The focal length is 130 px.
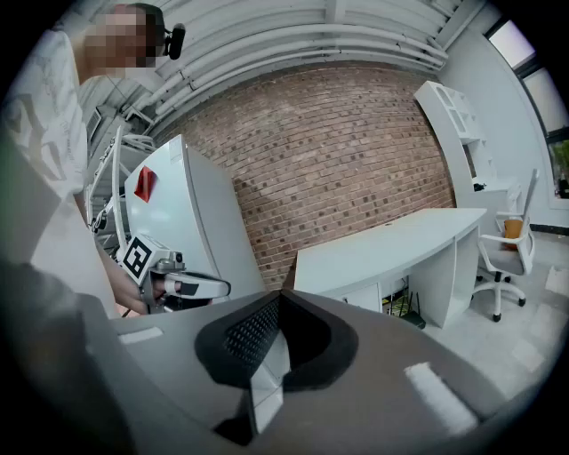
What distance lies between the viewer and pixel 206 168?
0.63m

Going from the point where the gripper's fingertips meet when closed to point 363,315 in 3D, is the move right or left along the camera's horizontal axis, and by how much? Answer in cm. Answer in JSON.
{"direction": "right", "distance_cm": 5.2}

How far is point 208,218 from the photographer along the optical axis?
0.56 meters

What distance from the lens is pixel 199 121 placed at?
986mm

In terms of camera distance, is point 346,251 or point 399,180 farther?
point 399,180

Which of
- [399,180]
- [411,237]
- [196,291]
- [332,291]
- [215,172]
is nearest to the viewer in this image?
[196,291]

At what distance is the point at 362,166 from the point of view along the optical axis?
0.91m

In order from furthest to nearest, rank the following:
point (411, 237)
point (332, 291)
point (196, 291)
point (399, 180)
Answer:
point (399, 180) → point (411, 237) → point (332, 291) → point (196, 291)

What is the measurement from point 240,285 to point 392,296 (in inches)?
48.14

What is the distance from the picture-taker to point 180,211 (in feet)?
1.48

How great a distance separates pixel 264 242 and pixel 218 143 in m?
0.95

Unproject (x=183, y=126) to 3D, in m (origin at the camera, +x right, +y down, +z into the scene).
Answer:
(-1.060, -1.039, 1.006)

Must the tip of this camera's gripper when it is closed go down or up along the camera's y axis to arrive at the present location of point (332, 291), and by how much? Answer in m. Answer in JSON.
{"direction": "down", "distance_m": 0.174}

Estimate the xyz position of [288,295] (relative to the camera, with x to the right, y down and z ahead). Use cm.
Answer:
(0.2, 5.2, 9.6)

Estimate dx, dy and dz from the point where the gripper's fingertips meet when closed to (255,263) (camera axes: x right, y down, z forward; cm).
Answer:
(-21.8, 22.5, 87.2)

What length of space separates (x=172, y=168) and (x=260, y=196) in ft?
2.11

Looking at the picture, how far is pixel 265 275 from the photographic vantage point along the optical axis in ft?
3.55

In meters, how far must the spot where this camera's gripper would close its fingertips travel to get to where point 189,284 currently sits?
0.16

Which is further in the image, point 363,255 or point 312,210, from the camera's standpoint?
point 312,210

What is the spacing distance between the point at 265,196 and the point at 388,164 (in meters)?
1.04

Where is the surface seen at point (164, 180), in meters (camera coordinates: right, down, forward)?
(-0.521, -0.196, 0.446)

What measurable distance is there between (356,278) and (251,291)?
610mm

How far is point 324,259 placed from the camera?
2.286ft

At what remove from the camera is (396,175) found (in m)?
0.88

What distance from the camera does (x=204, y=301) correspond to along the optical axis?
0.20 meters

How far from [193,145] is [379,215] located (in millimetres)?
1759

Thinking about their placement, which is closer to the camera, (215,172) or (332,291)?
(332,291)
